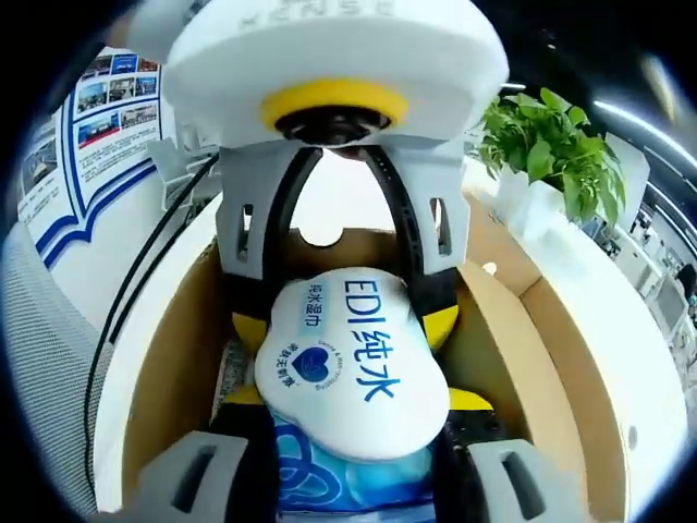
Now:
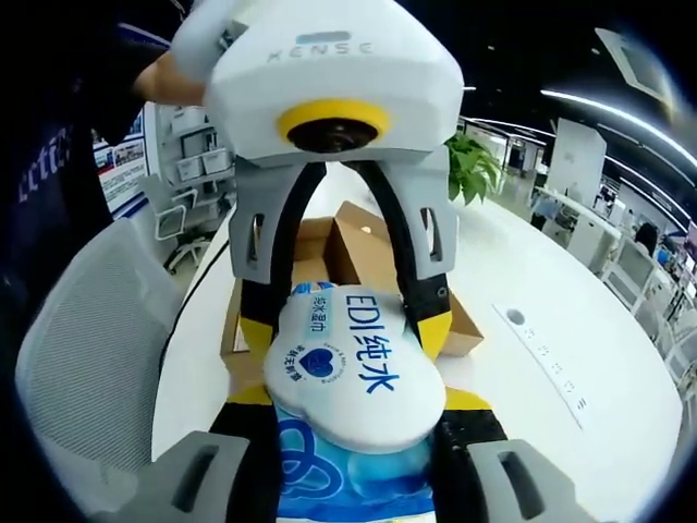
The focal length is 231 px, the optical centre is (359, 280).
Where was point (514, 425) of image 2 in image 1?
out of view
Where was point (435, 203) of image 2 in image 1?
moved
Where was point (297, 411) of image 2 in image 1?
moved
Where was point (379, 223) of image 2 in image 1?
[513, 260]
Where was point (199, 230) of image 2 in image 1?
hidden
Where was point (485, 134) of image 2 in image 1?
hidden
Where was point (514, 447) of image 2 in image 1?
on the gripper
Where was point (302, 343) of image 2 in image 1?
moved
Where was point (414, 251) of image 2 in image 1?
moved
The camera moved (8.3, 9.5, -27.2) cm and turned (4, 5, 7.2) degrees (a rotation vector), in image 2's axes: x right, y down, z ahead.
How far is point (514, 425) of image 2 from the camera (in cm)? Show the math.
Same point in image 1: out of view, so can't triangulate
Estimated depth ~ 19.6 cm
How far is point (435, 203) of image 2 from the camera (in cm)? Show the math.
Same point in image 1: it moved, so can't triangulate
Estimated depth ~ 9.5 cm
